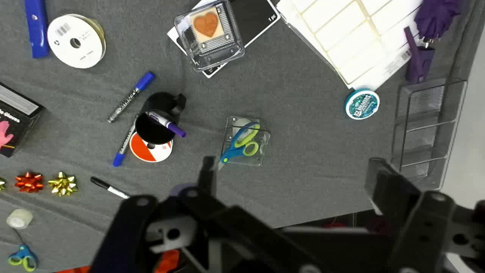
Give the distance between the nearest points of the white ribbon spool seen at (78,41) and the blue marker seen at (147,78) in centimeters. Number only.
8.1
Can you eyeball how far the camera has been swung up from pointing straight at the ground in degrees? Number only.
32
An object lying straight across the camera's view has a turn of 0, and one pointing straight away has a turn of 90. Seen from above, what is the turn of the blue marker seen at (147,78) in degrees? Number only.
43
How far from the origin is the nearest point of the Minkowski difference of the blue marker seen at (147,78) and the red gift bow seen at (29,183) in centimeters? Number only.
25.0
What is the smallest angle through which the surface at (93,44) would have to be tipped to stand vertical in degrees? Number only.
89
